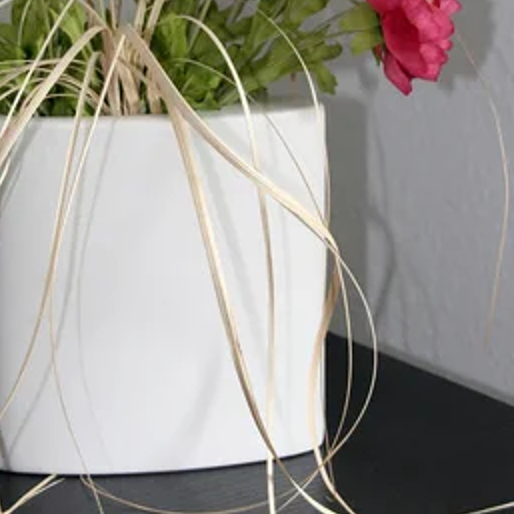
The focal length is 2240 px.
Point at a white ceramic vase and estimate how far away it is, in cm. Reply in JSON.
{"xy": [149, 301], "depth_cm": 91.0}
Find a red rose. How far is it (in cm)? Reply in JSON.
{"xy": [409, 9], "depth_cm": 88.7}
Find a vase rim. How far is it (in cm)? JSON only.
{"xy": [165, 117], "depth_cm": 91.1}
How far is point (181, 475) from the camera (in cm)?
92.9
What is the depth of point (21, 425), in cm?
92.3
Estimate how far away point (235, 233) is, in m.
0.913
